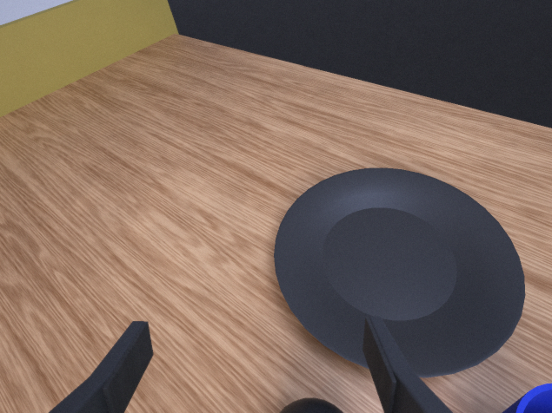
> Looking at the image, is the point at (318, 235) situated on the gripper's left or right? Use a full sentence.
To bring the tool in line with the point at (318, 235), nudge it right.
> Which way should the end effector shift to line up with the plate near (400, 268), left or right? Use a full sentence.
To bring the tool in line with the plate near (400, 268), nudge it right.
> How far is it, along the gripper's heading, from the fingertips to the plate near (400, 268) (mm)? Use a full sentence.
The forward offset of the plate near (400, 268) from the gripper's fingertips along the gripper's axis is 170 mm.
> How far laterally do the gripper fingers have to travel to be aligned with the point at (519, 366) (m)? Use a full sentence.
To line the gripper up with the point at (519, 366), it needs to move 0.207 m right.
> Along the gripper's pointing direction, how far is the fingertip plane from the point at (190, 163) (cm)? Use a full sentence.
Ignoring sideways offset, the point at (190, 163) is ahead of the fingertips along the gripper's pointing direction by 35.8 cm.
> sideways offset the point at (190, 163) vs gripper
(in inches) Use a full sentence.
Seen from the wrist camera, the point at (190, 163) is offset from the fingertips by 4.9 in left.
